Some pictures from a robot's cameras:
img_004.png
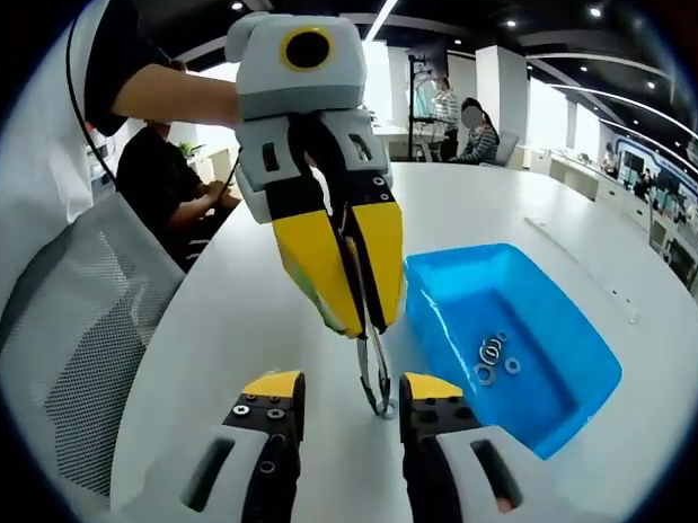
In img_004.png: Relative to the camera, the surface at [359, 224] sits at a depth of 0.091 m.
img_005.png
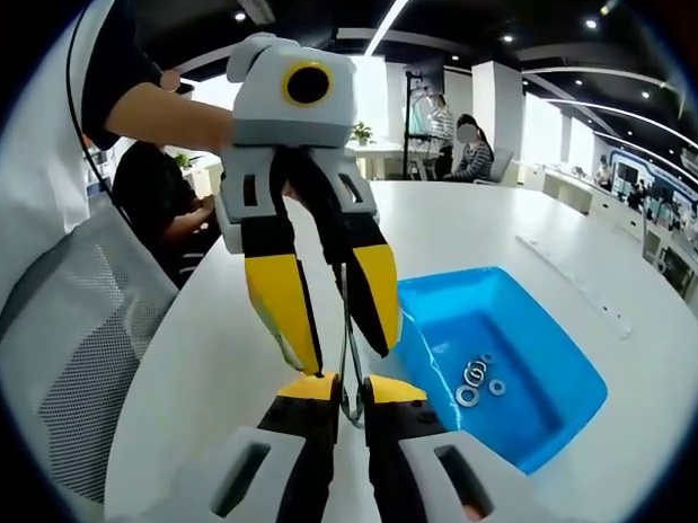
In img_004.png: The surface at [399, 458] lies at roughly 0.102 m from the camera.
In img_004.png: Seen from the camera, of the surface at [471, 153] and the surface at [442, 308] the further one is the surface at [471, 153].
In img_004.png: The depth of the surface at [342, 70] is 0.102 m.
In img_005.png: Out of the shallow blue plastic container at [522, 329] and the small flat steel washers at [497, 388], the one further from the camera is the shallow blue plastic container.
